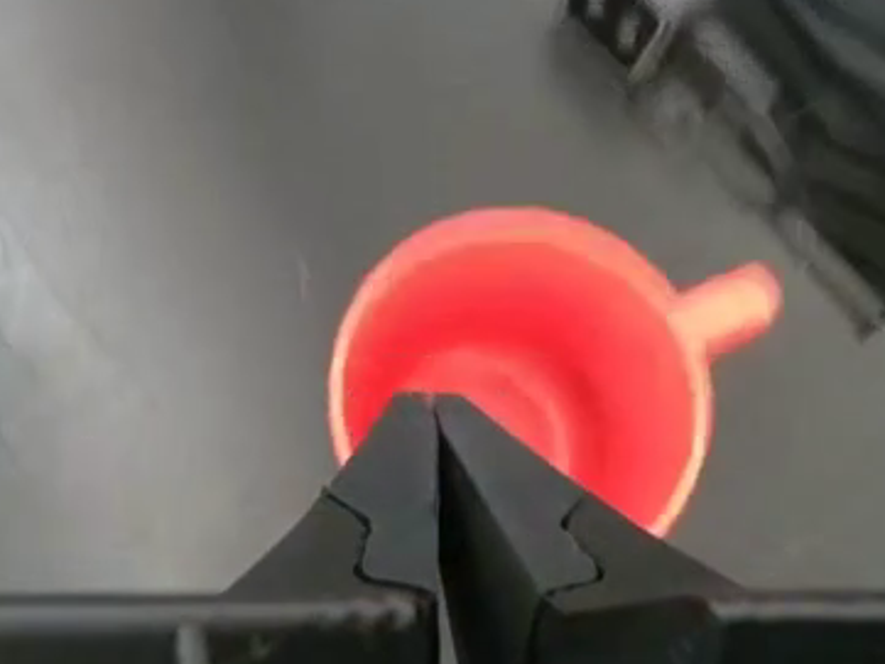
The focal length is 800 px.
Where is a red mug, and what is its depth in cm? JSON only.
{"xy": [518, 314], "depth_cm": 24.6}
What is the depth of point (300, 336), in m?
0.29
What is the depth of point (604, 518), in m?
0.07
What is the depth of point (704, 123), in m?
0.31
